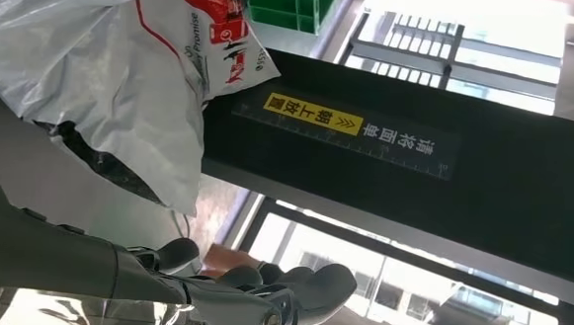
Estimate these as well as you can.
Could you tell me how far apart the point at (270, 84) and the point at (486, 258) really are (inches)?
9.0 inches

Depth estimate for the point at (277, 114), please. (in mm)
384 millimetres

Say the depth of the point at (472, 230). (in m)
0.316 metres

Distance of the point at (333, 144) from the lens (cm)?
36.3 centimetres

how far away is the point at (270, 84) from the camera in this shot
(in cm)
40.1 centimetres

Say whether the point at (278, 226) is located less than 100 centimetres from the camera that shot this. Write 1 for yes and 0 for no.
0

